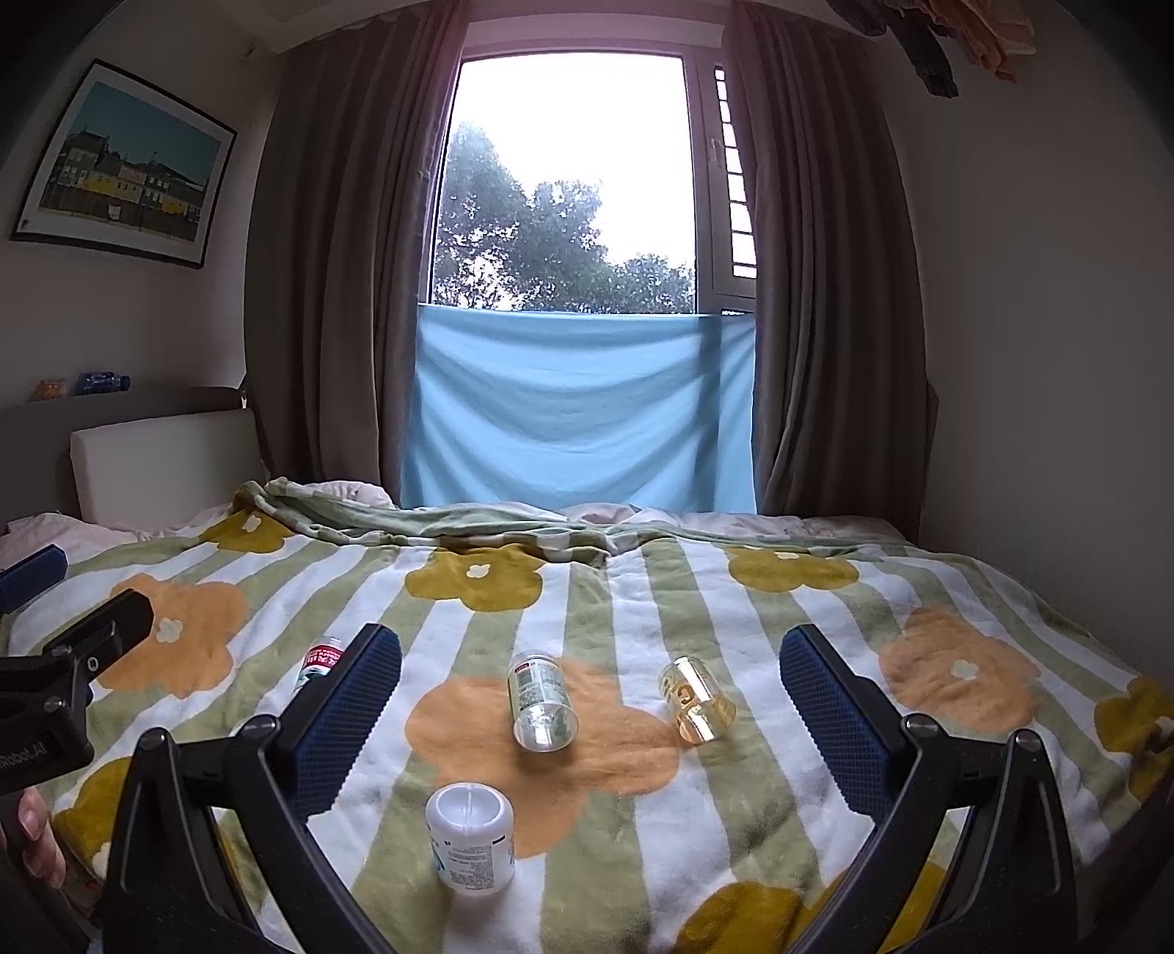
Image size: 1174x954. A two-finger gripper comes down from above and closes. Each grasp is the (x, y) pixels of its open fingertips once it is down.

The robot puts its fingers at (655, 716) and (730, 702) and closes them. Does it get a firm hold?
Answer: Yes

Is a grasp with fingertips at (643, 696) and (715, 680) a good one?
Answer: Yes

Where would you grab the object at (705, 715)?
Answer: [[666, 724], [740, 709]]

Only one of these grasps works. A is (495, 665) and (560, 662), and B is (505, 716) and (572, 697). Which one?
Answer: B

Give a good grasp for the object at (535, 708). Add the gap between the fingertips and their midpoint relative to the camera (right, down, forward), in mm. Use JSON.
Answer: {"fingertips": [[500, 702], [573, 694]], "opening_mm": 77, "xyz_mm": [-52, 203, 433]}

